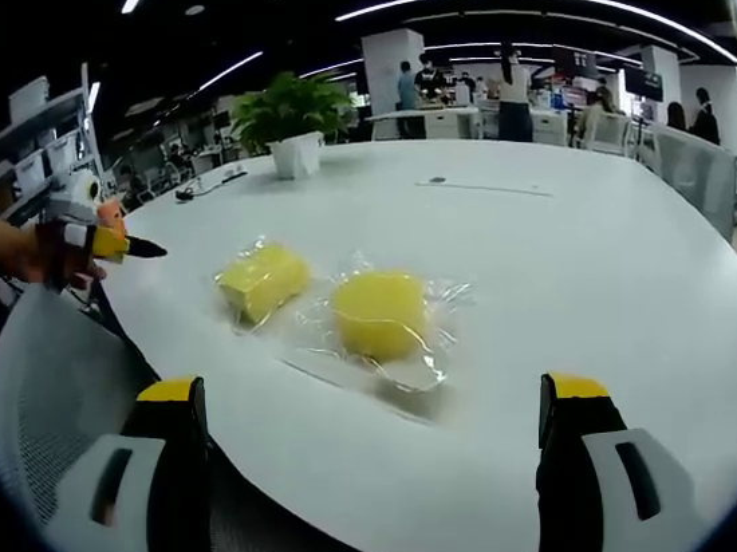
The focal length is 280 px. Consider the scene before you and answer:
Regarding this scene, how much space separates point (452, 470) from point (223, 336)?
253mm

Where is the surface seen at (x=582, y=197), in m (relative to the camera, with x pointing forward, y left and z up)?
(0.417, -0.416, 0.144)

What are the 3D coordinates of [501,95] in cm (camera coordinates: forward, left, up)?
(203.3, -125.5, 167.0)

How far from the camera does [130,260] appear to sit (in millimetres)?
530

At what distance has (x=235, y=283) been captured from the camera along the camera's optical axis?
0.936 feet

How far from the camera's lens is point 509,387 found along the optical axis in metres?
0.178

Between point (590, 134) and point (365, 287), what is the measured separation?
8.987ft

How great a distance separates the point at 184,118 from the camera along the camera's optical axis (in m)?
4.525

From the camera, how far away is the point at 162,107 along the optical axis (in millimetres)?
4042

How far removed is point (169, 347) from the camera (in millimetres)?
265

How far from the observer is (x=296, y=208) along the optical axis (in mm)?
566

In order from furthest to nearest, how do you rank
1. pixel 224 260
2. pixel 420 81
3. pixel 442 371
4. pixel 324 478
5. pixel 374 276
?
pixel 420 81
pixel 224 260
pixel 374 276
pixel 442 371
pixel 324 478

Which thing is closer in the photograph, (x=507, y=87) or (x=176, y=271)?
(x=176, y=271)

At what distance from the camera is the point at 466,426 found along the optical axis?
16.2 cm

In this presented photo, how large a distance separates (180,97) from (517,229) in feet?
22.810

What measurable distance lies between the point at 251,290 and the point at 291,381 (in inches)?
4.39

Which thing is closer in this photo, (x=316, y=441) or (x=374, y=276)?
(x=316, y=441)
